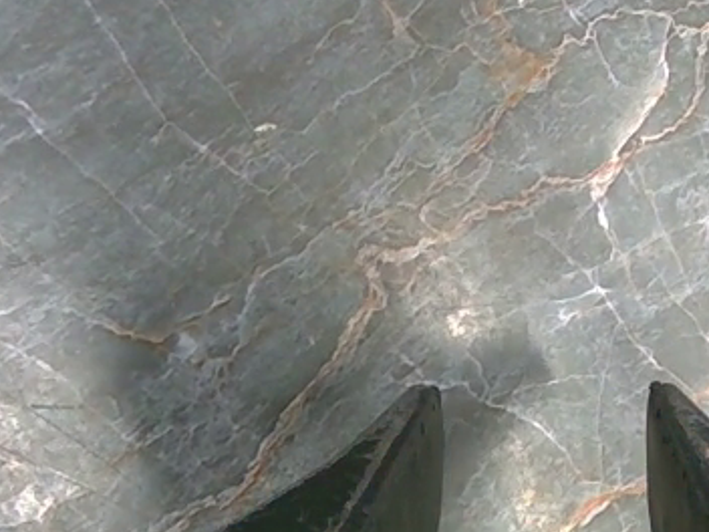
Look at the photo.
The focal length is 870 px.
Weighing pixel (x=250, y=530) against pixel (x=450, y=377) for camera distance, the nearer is pixel (x=250, y=530).
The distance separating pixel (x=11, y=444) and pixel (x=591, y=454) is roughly 10 centimeters.
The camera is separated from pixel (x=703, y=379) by 17 centimeters.
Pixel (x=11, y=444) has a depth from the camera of 15 centimeters.
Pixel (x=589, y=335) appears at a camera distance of 17 centimeters.
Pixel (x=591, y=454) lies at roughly 17 centimeters from the camera.
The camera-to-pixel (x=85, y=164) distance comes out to 15 centimeters.
